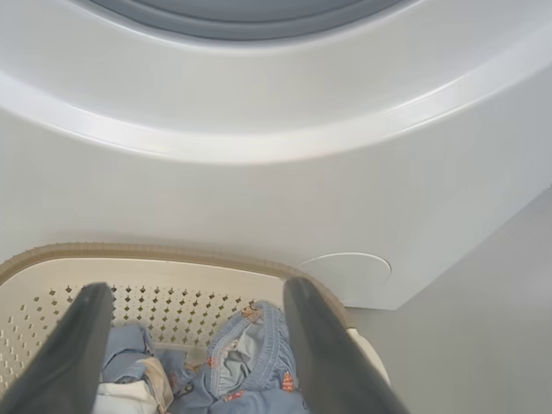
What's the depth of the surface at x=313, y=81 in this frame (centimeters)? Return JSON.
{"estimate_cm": 27.6}

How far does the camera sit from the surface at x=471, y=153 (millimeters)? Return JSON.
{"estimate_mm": 320}

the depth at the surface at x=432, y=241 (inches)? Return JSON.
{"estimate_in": 16.2}

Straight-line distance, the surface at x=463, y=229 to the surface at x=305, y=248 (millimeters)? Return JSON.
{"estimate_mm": 136}

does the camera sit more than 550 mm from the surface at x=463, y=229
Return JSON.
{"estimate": false}

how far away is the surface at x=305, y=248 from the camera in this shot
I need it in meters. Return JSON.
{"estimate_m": 0.398}

